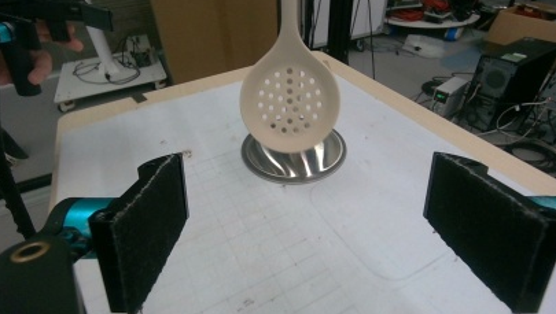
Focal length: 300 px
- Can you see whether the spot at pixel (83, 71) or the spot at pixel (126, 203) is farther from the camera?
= spot at pixel (83, 71)
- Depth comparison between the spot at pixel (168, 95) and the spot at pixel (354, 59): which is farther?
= spot at pixel (354, 59)
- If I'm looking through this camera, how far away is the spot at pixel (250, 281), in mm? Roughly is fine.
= 276
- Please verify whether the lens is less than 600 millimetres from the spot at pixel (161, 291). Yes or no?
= yes
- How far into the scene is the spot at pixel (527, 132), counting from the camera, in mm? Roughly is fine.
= 1351
